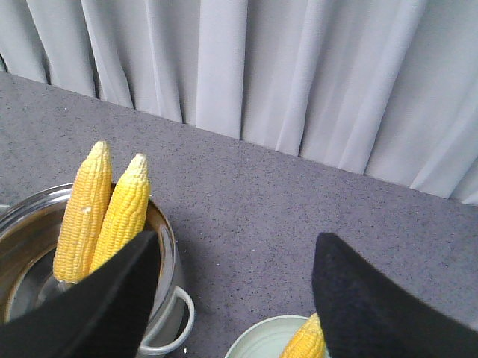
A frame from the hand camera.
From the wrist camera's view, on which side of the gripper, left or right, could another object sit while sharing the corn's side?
Left
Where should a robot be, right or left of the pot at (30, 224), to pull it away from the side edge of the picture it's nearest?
Right
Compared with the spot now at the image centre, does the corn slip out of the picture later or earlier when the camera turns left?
Later
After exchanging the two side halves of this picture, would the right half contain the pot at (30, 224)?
Yes
